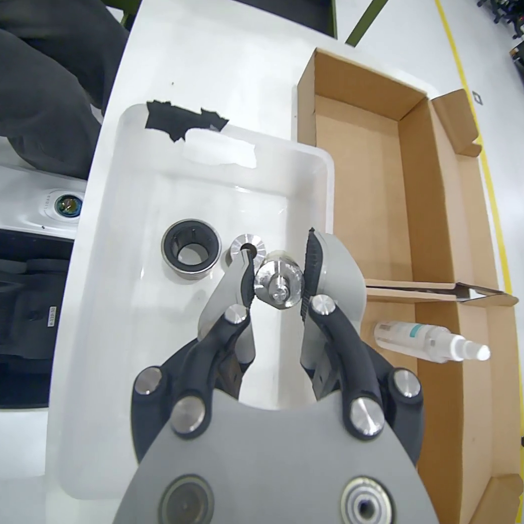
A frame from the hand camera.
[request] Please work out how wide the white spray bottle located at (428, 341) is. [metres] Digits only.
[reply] 0.040
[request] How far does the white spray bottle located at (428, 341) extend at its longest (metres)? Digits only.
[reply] 0.136
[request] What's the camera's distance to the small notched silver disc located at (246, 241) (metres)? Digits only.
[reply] 0.253
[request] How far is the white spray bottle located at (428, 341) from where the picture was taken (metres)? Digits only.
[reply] 0.255
